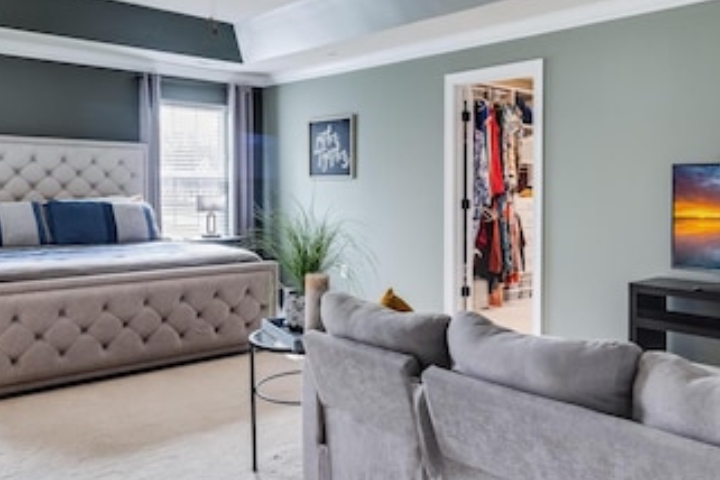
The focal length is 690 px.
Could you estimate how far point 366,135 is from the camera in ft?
20.6

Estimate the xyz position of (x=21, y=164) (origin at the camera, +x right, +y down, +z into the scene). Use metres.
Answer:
(-2.90, -0.66, 5.97)

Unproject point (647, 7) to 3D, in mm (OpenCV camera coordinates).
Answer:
(1811, -1464, 4161)

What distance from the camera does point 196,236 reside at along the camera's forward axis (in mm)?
7160

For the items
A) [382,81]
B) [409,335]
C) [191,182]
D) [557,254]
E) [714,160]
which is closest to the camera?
[409,335]

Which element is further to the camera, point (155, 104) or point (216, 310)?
point (155, 104)

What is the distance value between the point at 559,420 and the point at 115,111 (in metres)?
5.86

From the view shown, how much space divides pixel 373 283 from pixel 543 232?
6.33 feet

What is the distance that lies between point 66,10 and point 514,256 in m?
4.64

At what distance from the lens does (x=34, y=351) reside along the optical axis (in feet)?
13.6

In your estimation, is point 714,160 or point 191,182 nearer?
point 714,160

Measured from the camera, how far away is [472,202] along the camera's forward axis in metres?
5.64

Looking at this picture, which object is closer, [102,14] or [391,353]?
[391,353]

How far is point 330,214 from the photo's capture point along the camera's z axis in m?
6.74

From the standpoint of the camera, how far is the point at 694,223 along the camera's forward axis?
3870mm

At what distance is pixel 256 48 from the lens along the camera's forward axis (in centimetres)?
634

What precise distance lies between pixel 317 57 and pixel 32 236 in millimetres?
2833

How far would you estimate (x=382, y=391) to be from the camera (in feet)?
7.36

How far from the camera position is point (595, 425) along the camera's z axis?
1654mm

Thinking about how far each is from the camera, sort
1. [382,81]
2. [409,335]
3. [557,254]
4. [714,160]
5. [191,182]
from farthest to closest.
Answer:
1. [191,182]
2. [382,81]
3. [557,254]
4. [714,160]
5. [409,335]

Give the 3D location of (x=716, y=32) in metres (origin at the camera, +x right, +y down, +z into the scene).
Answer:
(2.10, -1.23, 3.89)

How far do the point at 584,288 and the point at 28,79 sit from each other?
4.97m

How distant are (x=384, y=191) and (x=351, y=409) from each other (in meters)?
3.85
